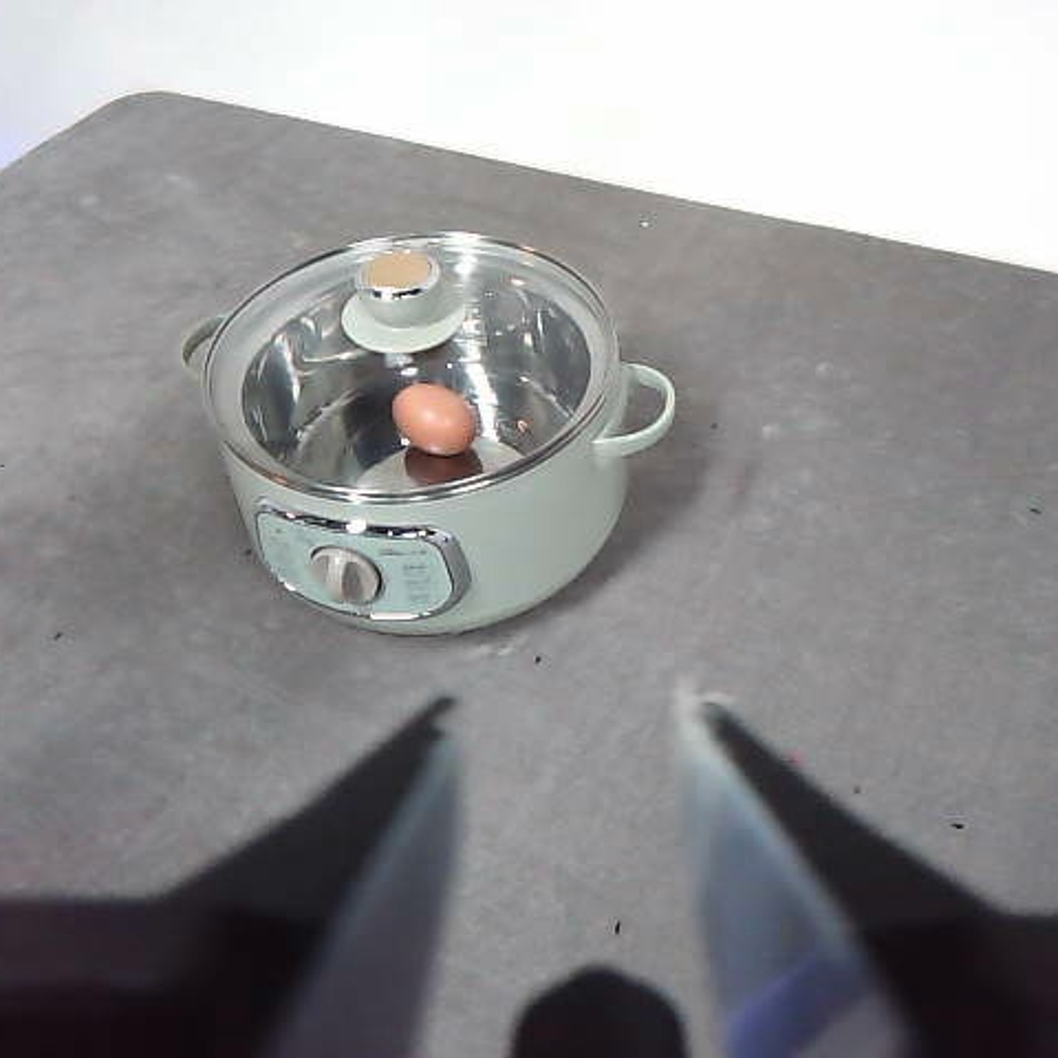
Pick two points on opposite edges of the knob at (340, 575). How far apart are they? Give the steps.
Physical span ≈ 3.3 cm
Edges: (316, 575), (378, 575)
Span in pixels = 378 - 316 = 62 px
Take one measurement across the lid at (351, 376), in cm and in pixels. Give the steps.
Physical span ≈ 23.5 cm
Edges: (208, 400), (612, 333)
Span in pixels = √((612 - 208)² + (400 - 333)²) = 410 px
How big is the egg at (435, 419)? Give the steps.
Physical span ≈ 4.9 cm
Edges: (395, 419), (474, 419)
Span in pixels = 474 - 395 = 79 px
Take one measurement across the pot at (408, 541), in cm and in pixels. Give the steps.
Physical span ≈ 22.6 cm
Edges: (238, 500), (619, 361)
Span in pixels = √((619 - 238)² + (500 - 361)²) = 406 px
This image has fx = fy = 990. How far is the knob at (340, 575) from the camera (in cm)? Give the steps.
Distance from the camera = focal length · physical span / span in pixels = 990 · 3.3 / 62 = 52.7 cm
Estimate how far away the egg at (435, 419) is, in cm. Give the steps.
Distance from the camera = focal length · physical span / span in pixels = 990 · 4.9 / 79 = 61.4 cm
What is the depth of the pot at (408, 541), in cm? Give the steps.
Distance from the camera = focal length · physical span / span in pixels = 990 · 22.6 / 406 = 55.1 cm
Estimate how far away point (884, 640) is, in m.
0.595
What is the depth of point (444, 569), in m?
0.531
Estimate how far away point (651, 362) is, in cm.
76.9
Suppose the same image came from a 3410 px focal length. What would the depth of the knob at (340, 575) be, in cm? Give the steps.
Distance from the camera = focal length · physical span / span in pixels = 3410 · 3.3 / 62 = 181.5 cm
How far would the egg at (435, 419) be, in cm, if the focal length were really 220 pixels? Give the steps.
Distance from the camera = focal length · physical span / span in pixels = 220 · 4.9 / 79 = 13.6 cm
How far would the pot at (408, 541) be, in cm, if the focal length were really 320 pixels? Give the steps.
Distance from the camera = focal length · physical span / span in pixels = 320 · 22.6 / 406 = 17.8 cm
